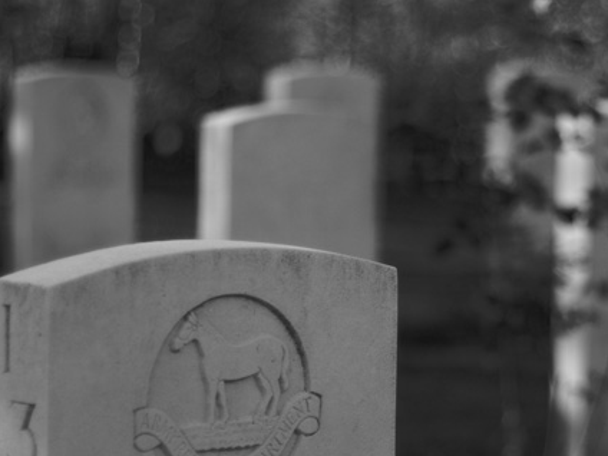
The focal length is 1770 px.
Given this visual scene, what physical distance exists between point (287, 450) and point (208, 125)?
3.47 meters

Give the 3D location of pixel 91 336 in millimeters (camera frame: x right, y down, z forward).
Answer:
(-351, 180, 2971)

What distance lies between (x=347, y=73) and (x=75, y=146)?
1.66 meters

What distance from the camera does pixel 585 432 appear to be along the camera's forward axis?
22.7ft

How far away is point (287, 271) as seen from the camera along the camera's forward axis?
10.7 feet

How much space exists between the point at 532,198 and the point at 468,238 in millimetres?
281

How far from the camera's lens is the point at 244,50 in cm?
1778

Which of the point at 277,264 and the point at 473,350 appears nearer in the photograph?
the point at 277,264

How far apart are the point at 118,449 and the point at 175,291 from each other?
29 cm

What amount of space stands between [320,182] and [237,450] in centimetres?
352

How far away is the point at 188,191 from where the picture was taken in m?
16.3

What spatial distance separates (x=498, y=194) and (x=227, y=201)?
985 millimetres

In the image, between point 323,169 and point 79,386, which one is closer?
point 79,386

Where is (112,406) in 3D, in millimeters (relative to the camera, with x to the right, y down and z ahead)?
(-321, 301, 3010)

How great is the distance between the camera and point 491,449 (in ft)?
25.6

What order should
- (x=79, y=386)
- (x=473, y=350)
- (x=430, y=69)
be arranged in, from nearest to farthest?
(x=79, y=386)
(x=473, y=350)
(x=430, y=69)

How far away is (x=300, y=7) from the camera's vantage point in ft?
61.0

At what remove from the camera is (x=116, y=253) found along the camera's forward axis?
122 inches

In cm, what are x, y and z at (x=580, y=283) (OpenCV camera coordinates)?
(112, 22, 713)

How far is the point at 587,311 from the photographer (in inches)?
266

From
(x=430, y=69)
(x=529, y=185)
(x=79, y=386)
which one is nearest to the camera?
(x=79, y=386)

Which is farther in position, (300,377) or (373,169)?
(373,169)

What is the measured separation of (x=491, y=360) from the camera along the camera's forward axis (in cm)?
990
